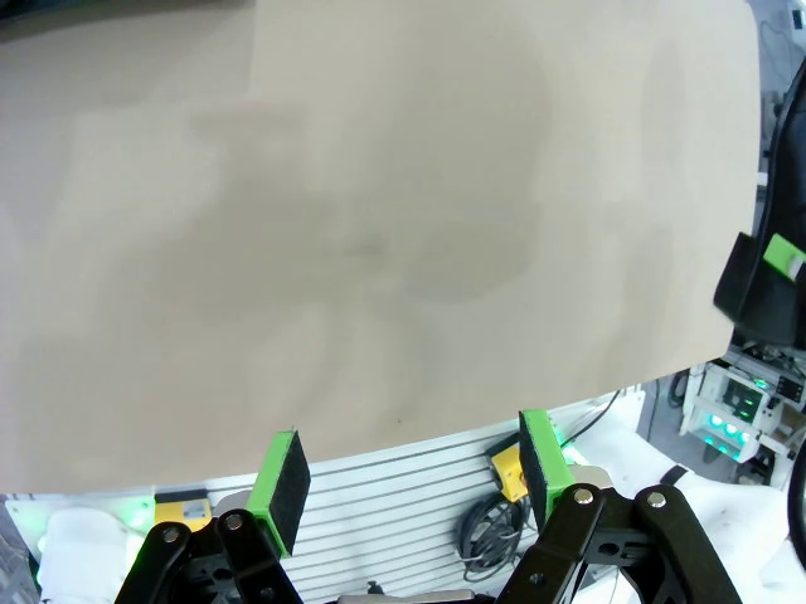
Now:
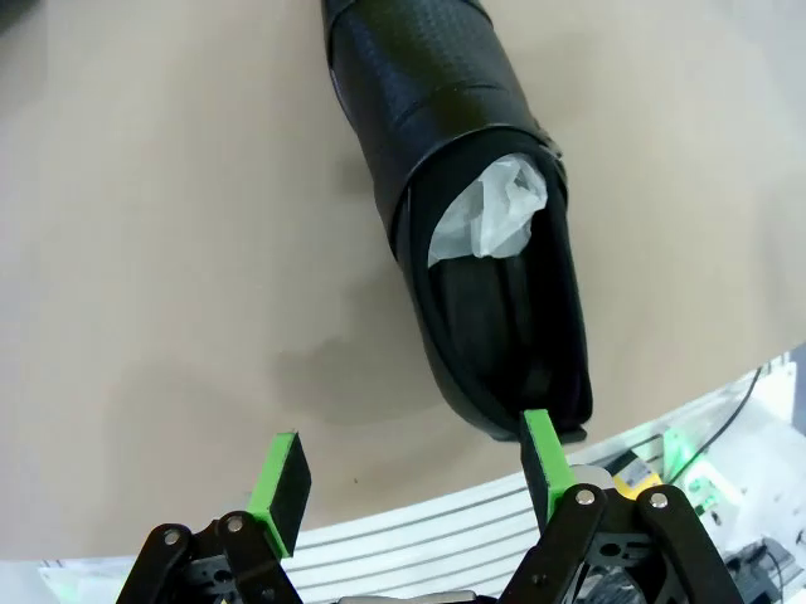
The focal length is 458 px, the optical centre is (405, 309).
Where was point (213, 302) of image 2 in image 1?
[348, 294]
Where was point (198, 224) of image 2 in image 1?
[353, 242]
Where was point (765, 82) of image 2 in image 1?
[676, 219]
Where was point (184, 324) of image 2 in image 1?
[323, 305]
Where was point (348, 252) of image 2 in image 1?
[437, 280]
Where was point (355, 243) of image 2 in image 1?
[442, 276]
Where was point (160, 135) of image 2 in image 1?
[342, 171]
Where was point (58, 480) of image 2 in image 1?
[152, 414]
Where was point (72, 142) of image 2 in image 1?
[264, 147]
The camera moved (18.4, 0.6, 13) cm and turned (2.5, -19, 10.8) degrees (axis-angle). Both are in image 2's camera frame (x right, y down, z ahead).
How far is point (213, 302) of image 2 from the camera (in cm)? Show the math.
In image 1: (348, 294)
Lens distortion: too large to triangulate
Depth by eye ≈ 23.9 cm
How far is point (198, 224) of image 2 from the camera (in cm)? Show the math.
In image 1: (353, 242)
Lens distortion: too large to triangulate
Depth by eye ≈ 22.9 cm
